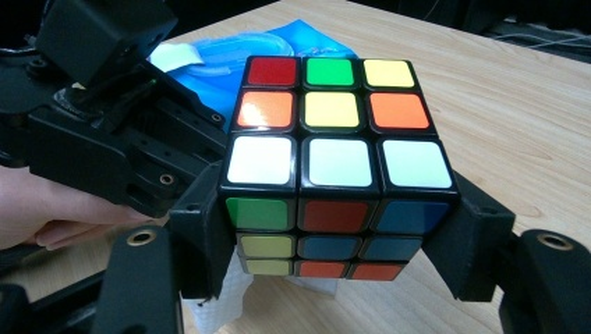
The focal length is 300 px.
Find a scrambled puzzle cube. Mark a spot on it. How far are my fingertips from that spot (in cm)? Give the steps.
Where the fingertips would meet: at (319, 184), depth ≈ 11.2 cm
Scrambled puzzle cube: at (339, 189), depth ≈ 7.0 cm
Forward = object depth − fingertip depth = 7.0 − 11.2 = -4.2 cm
Right of the fingertips ≈ 0.1 cm
Down from the fingertips ≈ -0.1 cm
Straight-line distance = √(forward² + right² + down²) = √((-4.2)² + 0.1² + (-0.1)²) = 4.2 cm
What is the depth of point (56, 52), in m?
0.102
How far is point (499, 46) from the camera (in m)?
0.387
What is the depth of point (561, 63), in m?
0.346
